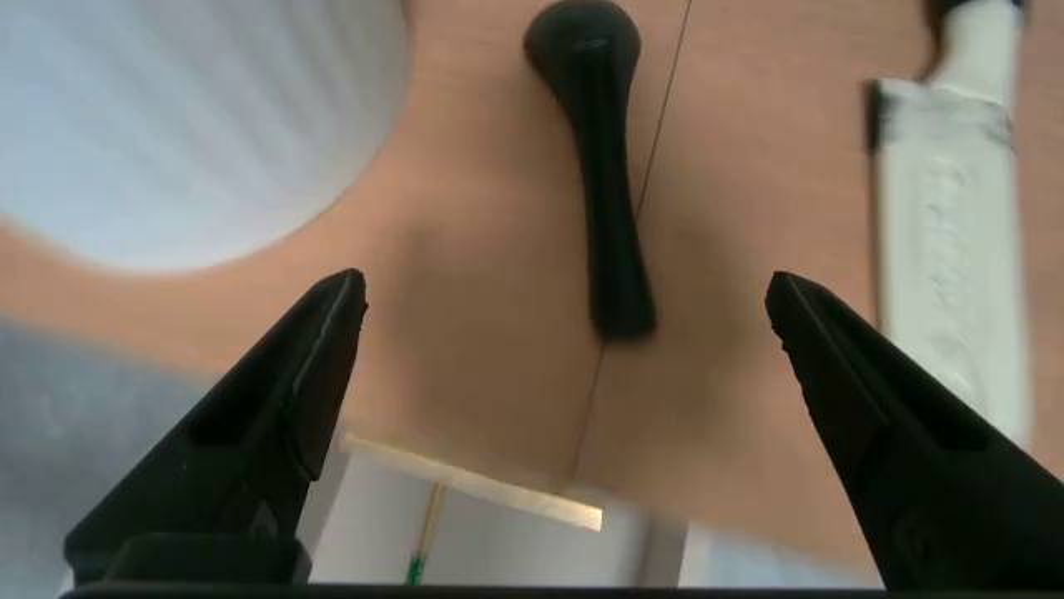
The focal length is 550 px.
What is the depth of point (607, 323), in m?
0.19
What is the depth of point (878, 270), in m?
0.20
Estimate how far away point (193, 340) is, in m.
0.19
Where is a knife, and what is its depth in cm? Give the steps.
Location: (951, 267)
Edges: (878, 224), (1016, 222)
Apparent size = √((1016 − 878)² + (224 − 222)²) = 138 px
True size ≈ 5.0 cm
Depth = focal length × true size ÷ apparent size = 550 × 5.0 ÷ 138 = 19.9 cm
